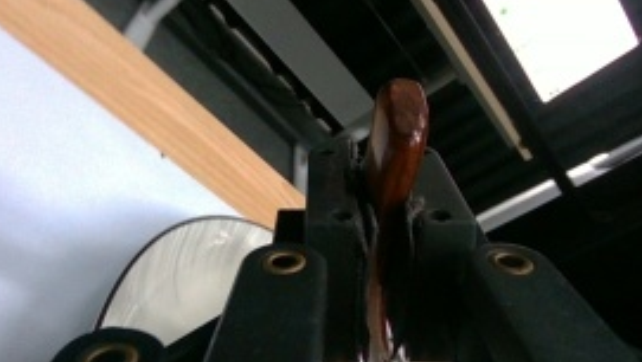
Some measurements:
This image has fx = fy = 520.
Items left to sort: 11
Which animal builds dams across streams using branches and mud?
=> The beaver.
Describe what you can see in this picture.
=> Dark gripper jaws hold a shiny reddish-brown object, with a light wooden beam, a pale rounded object and a dark ceiling with a bright panel behind them.
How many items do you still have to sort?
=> There are 11 items left to sort.
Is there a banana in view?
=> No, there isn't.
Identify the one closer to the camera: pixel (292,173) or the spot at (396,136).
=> spot at (396,136)
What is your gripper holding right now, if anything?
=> It is holding a glossy reddish-brown object with a rounded end, upright between its jaws.
